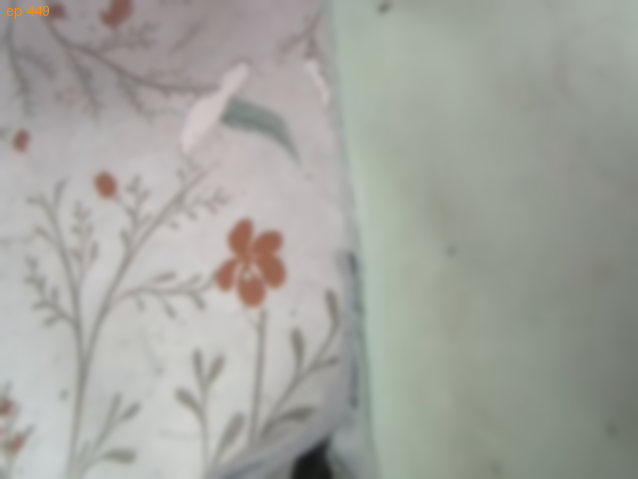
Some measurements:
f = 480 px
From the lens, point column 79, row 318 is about 0.13 m away.
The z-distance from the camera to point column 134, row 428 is 0.12 m.
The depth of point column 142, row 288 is 0.13 m.
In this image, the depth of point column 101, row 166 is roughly 0.14 m.
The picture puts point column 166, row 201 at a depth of 0.13 m.
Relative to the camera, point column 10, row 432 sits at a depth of 0.12 m.
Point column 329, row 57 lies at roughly 0.13 m from the camera.
